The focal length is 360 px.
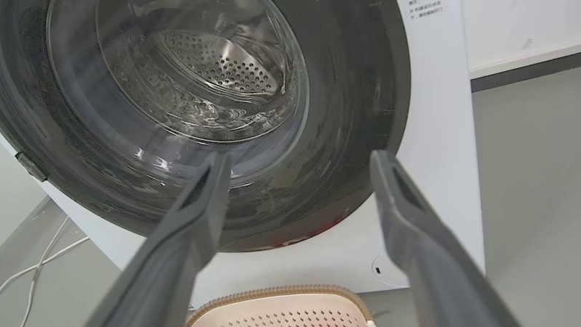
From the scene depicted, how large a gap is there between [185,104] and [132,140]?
0.089 m

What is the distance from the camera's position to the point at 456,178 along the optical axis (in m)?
0.449

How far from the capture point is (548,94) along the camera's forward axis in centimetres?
86.8

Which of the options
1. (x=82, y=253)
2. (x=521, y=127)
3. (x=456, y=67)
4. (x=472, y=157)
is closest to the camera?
(x=456, y=67)

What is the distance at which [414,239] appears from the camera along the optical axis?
0.276 feet

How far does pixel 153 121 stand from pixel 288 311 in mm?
354

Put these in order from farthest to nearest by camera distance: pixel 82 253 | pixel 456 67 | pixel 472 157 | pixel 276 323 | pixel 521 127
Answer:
pixel 82 253 > pixel 521 127 > pixel 276 323 > pixel 472 157 > pixel 456 67

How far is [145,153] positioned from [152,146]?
0.013 m

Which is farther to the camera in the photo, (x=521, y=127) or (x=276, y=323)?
(x=521, y=127)

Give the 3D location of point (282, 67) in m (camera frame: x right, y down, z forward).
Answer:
(-0.009, -0.111, 0.406)

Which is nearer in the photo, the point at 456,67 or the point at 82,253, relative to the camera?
the point at 456,67

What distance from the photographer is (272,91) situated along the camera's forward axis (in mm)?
438

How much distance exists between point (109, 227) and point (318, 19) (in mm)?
485

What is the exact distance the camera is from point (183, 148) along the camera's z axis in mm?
501

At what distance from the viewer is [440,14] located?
0.324m

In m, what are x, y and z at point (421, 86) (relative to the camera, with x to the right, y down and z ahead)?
(0.138, -0.081, 0.371)

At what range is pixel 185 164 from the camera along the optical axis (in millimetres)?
500

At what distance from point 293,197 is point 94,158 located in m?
0.268

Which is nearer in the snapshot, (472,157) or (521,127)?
(472,157)

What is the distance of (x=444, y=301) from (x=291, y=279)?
1.929ft

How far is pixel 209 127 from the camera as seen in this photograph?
0.487 meters

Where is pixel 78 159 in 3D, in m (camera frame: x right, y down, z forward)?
(-0.279, -0.006, 0.472)

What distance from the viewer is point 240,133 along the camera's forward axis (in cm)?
48.3
